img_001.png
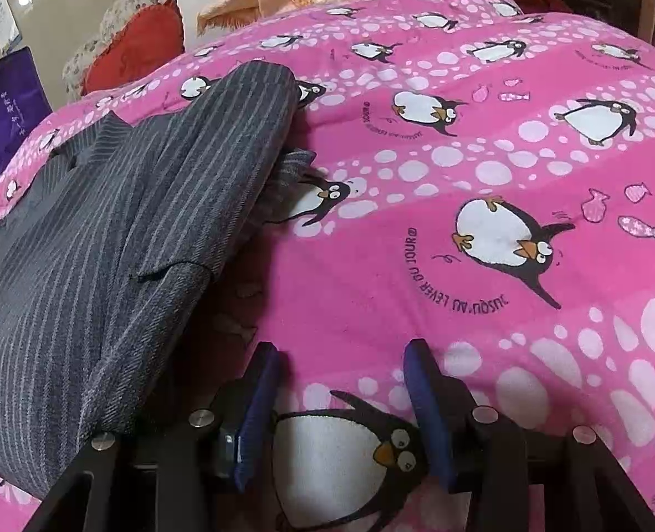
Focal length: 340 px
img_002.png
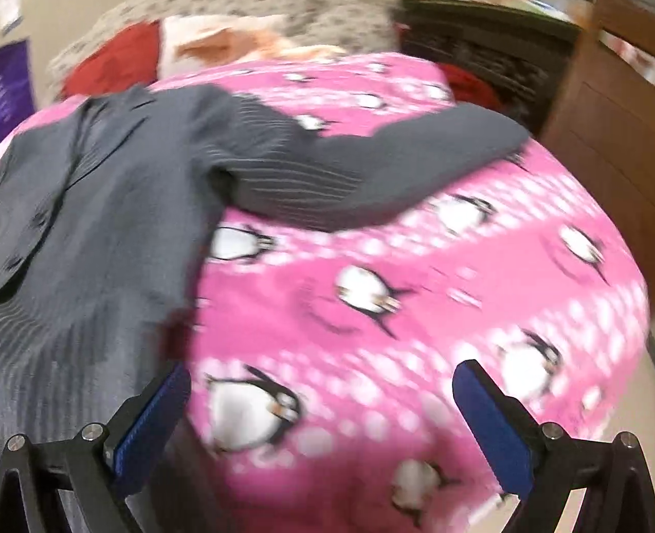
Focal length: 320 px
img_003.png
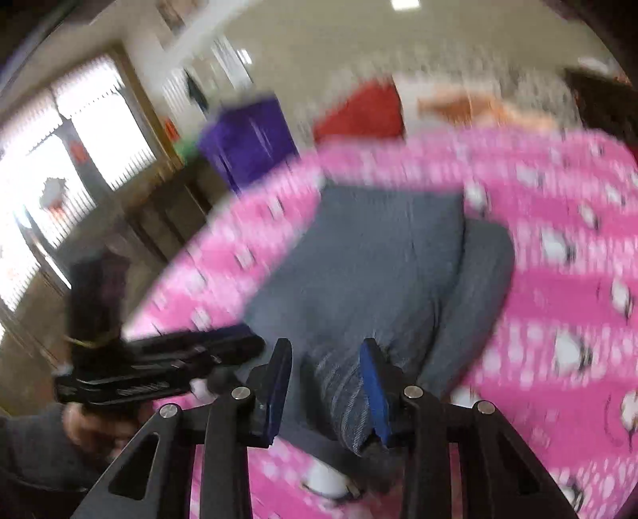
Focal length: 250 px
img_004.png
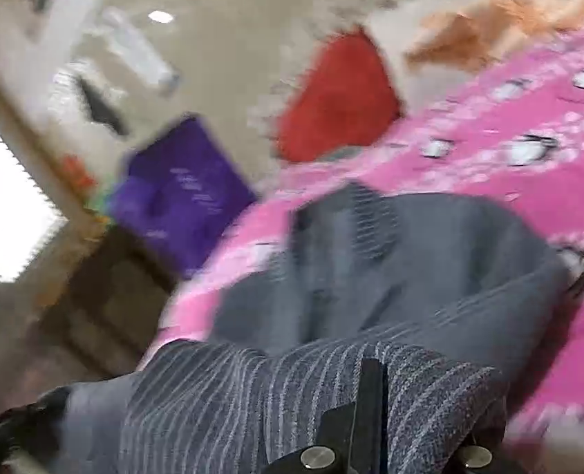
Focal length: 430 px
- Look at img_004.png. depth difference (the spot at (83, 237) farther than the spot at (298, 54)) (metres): 0.948
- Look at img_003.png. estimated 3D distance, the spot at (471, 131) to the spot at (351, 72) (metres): 0.718
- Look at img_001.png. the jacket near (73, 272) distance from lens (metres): 0.114
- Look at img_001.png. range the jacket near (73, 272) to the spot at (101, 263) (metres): 0.016
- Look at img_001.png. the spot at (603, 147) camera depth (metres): 0.128
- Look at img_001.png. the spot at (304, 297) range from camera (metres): 0.136
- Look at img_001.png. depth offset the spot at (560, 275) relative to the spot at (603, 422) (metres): 0.037
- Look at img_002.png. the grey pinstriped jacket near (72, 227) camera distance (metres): 0.230
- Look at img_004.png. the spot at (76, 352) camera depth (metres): 2.329
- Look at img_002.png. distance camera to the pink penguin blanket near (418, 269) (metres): 0.227
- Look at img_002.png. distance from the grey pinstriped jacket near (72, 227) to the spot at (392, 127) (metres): 0.349
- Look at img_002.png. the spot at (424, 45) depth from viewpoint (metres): 0.956
